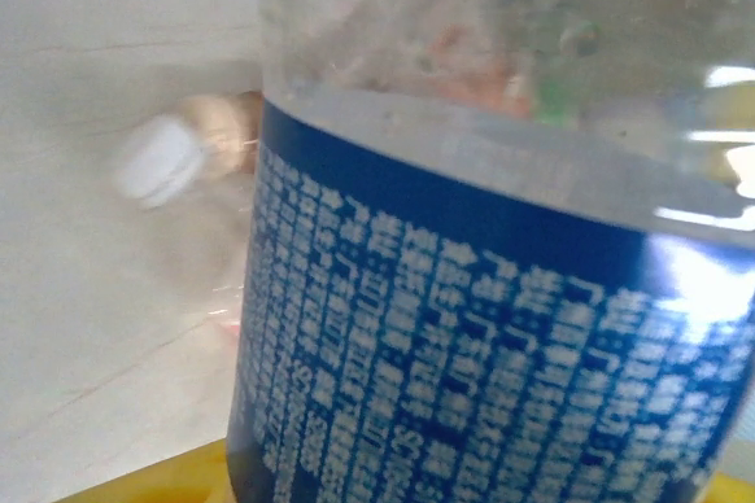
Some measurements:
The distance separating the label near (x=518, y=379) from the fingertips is 2.1 in.
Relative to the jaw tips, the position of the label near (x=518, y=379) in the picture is higher.
